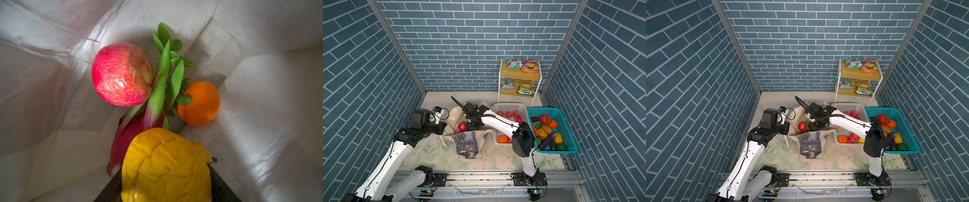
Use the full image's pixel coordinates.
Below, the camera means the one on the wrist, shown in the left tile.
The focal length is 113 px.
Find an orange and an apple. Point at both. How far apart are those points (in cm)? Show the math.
Orange: pixel (201, 102), depth ≈ 14.9 cm
Apple: pixel (120, 75), depth ≈ 8.5 cm
Difference across the image ≈ 8.4 cm
Depth difference = 14.9 − 8.5 = 6.4 cm
Distance = √(difference across the image² + depth difference²) = √(8.4² + 6.4²) = 10.6 cm
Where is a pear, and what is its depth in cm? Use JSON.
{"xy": [166, 164], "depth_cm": 6.3}
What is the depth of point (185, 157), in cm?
6.8
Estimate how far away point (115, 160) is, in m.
0.129
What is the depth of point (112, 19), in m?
0.102
